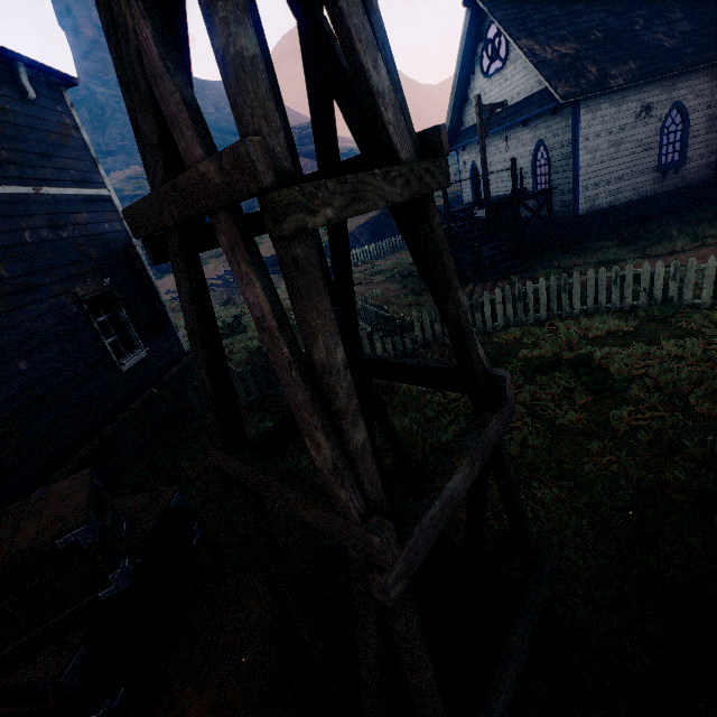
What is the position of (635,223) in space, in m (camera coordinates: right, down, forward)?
(11.06, -5.38, 14.30)

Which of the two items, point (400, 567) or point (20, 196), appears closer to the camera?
point (400, 567)

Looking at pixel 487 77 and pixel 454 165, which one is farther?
pixel 454 165

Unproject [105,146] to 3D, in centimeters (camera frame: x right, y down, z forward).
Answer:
(-3757, -3157, 5331)

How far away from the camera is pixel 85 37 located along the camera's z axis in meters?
62.6

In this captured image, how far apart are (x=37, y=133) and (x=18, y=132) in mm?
433

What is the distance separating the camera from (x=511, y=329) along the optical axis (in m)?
8.45

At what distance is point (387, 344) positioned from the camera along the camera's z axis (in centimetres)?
840

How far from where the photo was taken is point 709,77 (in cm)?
1305

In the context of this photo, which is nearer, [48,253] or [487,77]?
[48,253]

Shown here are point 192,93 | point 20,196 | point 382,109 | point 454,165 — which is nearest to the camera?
point 192,93

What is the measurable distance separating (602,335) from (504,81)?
14.7 metres

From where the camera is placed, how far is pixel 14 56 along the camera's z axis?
601 centimetres

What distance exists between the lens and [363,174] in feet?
4.35

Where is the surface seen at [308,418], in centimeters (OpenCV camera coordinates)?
(-19, 23, 137)

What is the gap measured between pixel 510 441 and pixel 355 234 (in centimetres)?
2242

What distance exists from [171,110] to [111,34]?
61 centimetres

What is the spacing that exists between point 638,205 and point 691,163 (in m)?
2.39

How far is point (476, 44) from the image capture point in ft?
55.4

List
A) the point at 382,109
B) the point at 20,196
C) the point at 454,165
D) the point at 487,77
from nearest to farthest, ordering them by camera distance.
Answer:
the point at 382,109 → the point at 20,196 → the point at 487,77 → the point at 454,165

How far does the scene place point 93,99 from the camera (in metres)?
54.7

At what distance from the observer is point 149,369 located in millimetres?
7957

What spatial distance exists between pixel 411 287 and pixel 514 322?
240 inches
